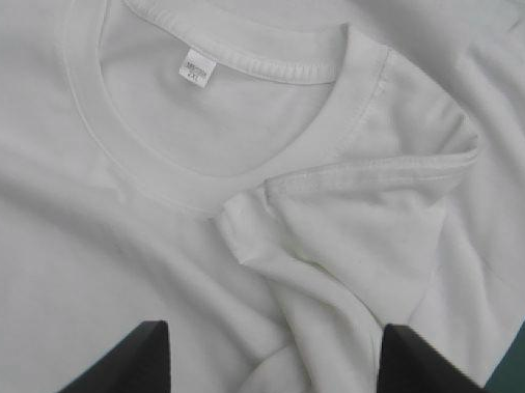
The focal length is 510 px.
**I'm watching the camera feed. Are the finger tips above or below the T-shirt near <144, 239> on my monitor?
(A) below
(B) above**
(A)

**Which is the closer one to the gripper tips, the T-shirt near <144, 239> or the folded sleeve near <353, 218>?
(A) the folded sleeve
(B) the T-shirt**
(A)

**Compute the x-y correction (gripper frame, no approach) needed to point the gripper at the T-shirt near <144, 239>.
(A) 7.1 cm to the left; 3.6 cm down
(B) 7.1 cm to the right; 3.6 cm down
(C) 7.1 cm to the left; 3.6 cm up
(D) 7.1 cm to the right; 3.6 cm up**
(A)

